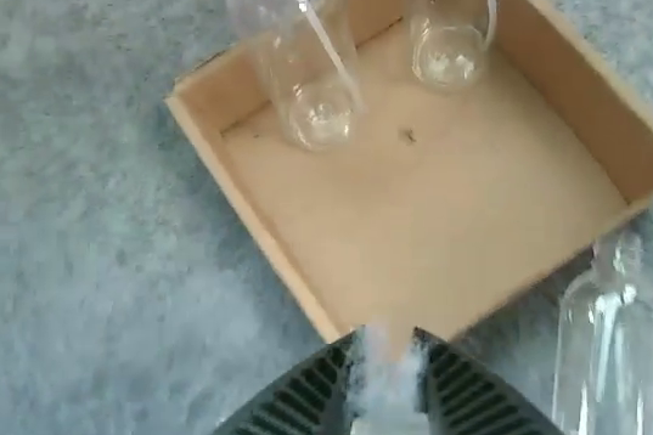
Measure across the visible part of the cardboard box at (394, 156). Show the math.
Real span ≈ 15.3 cm
Edge pixels: (260, 246), (577, 35)
Apparent span = √((577 − 260)² + (246 − 35)²) = 381 px
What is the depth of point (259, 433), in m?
0.096
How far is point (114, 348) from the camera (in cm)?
24.7
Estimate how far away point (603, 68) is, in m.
0.220
